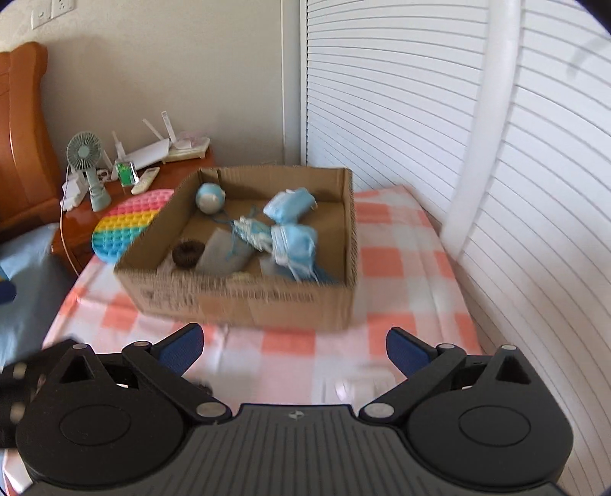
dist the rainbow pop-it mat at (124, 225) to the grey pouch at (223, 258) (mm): 247
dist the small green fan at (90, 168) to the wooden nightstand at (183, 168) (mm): 274
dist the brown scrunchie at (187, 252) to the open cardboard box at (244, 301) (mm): 141
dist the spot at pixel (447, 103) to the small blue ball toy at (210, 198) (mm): 399
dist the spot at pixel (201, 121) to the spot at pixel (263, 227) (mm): 716
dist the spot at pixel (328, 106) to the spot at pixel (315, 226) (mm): 520
